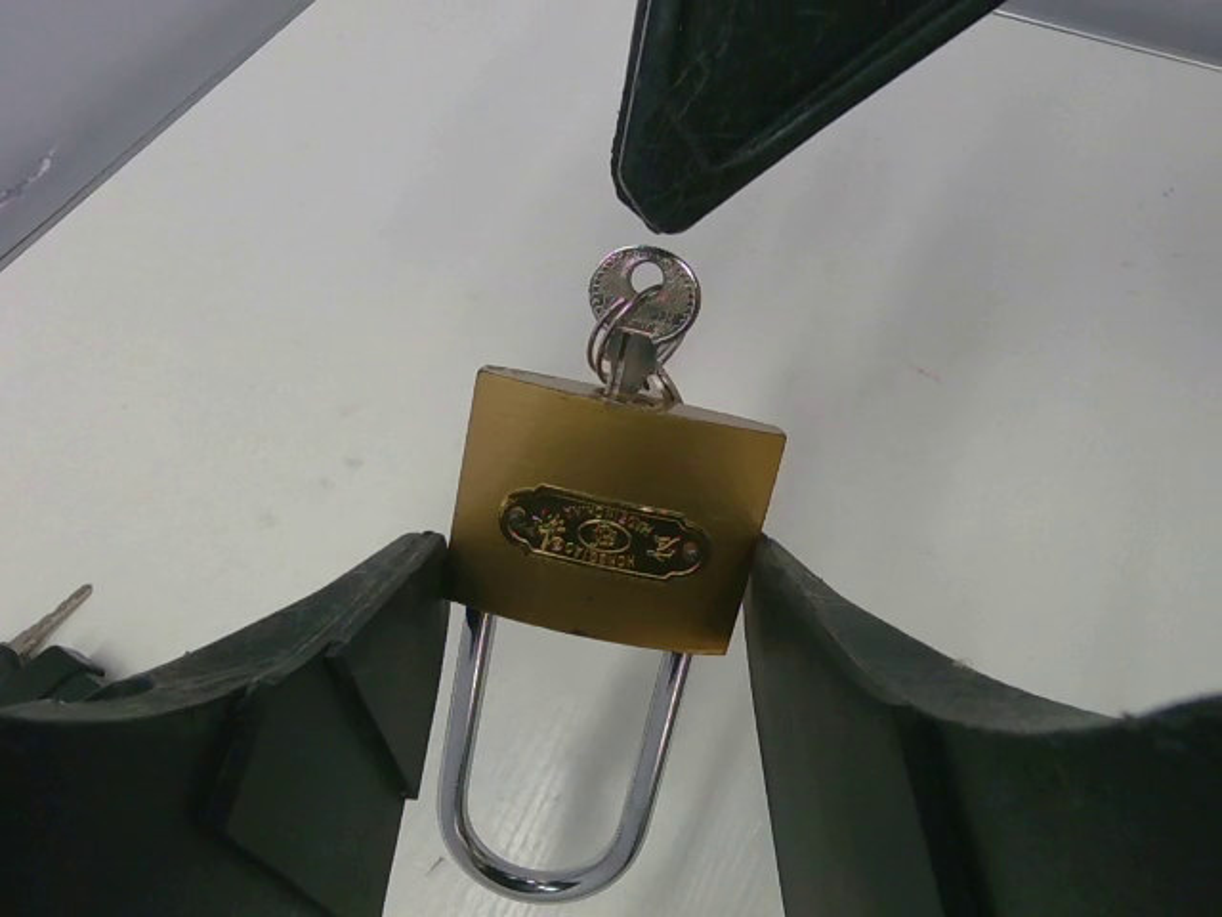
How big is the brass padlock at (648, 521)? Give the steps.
Real span ~ 5.3 cm
Opposite edges: (459, 484), (755, 543)
Span in the image = sqrt((755 - 459)**2 + (543 - 484)**2) = 302 px
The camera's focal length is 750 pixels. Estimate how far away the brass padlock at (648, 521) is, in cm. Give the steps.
Distance from the camera = focal length * real span / span in the image = 750 * 5.3 / 302 = 13.2 cm
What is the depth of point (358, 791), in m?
0.101
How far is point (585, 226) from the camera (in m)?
0.422
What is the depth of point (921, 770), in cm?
6.1
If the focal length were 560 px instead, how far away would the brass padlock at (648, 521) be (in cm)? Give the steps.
Distance from the camera = focal length * real span / span in the image = 560 * 5.3 / 302 = 9.8 cm
